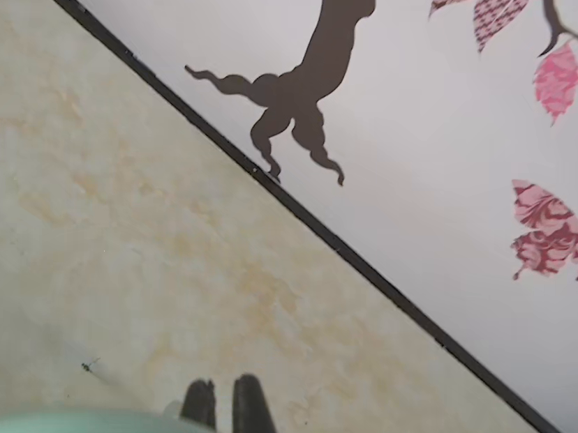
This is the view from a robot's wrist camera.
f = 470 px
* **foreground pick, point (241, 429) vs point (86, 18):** point (241, 429)
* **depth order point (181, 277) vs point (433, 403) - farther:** point (433, 403)
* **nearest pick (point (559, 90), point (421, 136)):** point (559, 90)
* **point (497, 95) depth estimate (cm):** 50.0
